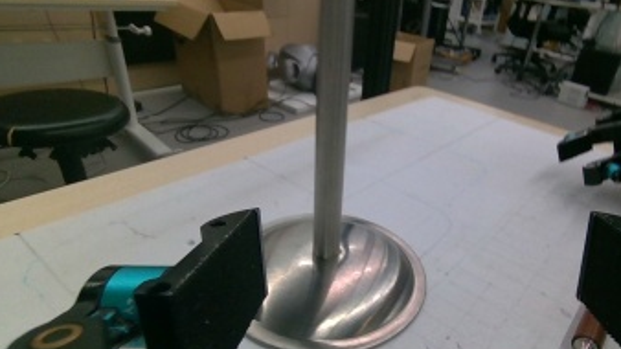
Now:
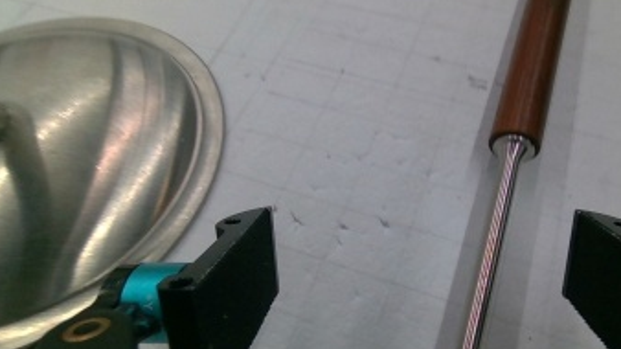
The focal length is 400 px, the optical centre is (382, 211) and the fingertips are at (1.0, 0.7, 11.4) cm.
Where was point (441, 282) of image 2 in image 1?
out of view
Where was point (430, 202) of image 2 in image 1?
out of view
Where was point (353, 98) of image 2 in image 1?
[495, 298]
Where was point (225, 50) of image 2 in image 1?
[428, 253]
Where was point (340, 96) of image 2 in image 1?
[488, 295]
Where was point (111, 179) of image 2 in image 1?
[343, 297]
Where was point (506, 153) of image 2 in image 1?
[581, 347]
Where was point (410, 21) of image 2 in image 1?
[529, 270]
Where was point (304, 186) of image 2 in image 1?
[465, 332]
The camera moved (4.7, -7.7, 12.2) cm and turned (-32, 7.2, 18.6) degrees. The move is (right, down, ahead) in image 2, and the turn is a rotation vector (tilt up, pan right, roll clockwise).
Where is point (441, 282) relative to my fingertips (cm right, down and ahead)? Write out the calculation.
Match in image 1: out of view, so can't triangulate
Depth by eye ≈ 12.9 cm
Right of the camera = (x - centre x) × depth / focal length = (441 - 382) × 12.9 / 400 = 1.9 cm
Down from the camera = (y - centre y) × depth / focal length = (282 - 211) × 12.9 / 400 = 2.3 cm
From the fingertips = (right, down, depth) - fingertips = (1.9, 2.3, 12.9) - (1.0, 0.7, 11.4) = (0.9, 1.6, 1.5) cm
Would closing now pinch that exact spot? no
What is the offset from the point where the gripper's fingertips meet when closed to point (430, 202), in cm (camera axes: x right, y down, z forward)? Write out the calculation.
Match in image 1: out of view, so can't triangulate
Depth by eye ≈ 14.1 cm
Right of the camera = (x - centre x) × depth / focal length = (430 - 382) × 14.1 / 400 = 1.7 cm
Down from the camera = (y - centre y) × depth / focal length = (202 - 211) × 14.1 / 400 = -0.3 cm
From the fingertips = (right, down, depth) - fingertips = (1.7, -0.3, 14.1) - (1.0, 0.7, 11.4) = (0.7, -1.0, 2.7) cm
Would closing now pinch that exact spot? no
